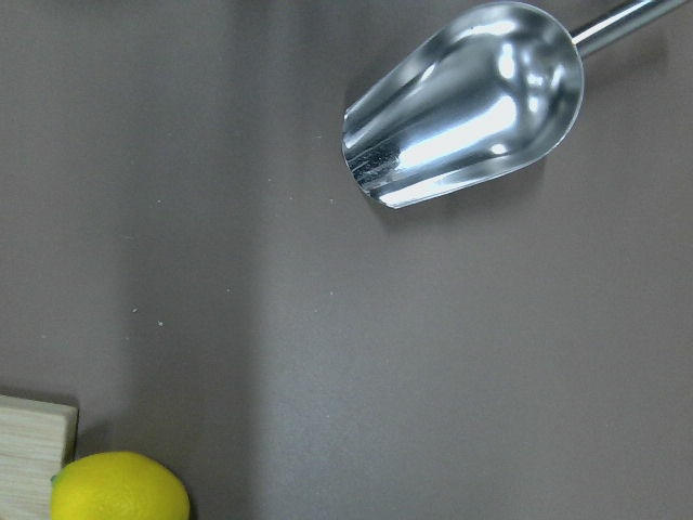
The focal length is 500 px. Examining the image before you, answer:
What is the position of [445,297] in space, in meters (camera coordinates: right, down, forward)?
(0.068, 0.027, 0.348)

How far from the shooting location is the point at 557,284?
349mm

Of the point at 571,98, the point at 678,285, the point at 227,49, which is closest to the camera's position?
the point at 571,98

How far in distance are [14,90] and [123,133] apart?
76 mm

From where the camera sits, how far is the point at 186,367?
34.8cm

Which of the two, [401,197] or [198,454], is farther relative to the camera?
[198,454]

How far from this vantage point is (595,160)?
0.342 metres

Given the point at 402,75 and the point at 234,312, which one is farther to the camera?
the point at 234,312

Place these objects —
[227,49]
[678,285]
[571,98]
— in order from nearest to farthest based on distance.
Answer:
1. [571,98]
2. [227,49]
3. [678,285]

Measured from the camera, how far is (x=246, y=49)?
330 millimetres

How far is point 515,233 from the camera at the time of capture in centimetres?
34.5

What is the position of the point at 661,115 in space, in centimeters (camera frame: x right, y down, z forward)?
(21.4, -9.8, 34.0)

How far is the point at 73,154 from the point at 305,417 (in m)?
0.238

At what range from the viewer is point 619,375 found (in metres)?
0.356

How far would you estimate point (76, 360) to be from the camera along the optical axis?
345 millimetres

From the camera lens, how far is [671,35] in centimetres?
33.6

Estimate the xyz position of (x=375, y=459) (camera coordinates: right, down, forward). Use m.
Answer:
(0.019, 0.144, 0.357)

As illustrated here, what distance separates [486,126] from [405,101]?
5.4 cm

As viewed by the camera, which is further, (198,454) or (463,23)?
(198,454)

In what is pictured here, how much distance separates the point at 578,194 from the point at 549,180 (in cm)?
2.3

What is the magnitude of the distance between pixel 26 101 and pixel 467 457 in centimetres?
38.7

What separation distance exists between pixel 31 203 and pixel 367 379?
10.13 inches

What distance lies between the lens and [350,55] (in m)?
0.332
